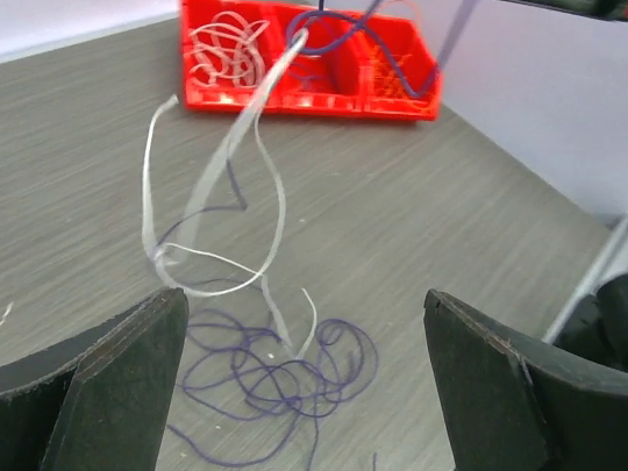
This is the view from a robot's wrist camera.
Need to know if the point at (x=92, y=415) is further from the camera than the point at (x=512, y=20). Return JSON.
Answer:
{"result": false}
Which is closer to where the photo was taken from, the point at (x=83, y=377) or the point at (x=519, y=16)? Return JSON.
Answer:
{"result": "point at (x=83, y=377)"}
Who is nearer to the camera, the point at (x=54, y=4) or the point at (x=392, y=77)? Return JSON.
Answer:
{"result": "point at (x=54, y=4)"}
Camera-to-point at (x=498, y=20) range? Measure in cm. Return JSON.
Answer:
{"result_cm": 68.5}
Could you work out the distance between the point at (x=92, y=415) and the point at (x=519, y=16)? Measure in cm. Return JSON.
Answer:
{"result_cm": 75.8}
